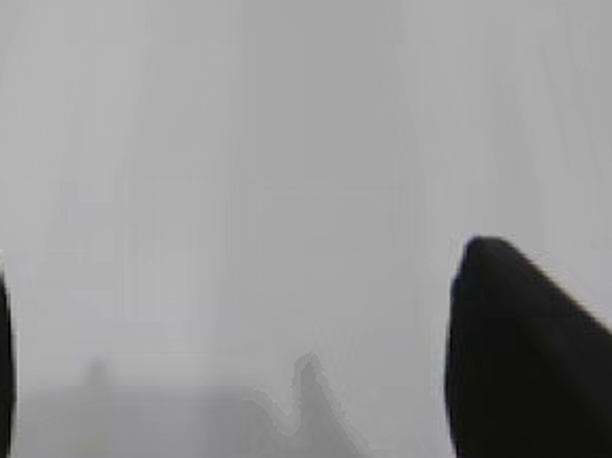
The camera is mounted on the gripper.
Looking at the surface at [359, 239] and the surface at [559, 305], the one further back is the surface at [359, 239].
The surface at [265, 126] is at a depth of 12.8 inches.
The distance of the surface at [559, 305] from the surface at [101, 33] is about 10.3 inches.
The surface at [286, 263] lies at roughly 11.9 inches from the camera.
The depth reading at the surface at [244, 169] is 12.5 inches.
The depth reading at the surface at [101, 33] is 13.3 inches.
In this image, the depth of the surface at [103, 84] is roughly 12.9 inches.
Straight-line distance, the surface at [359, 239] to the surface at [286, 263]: 0.9 inches.
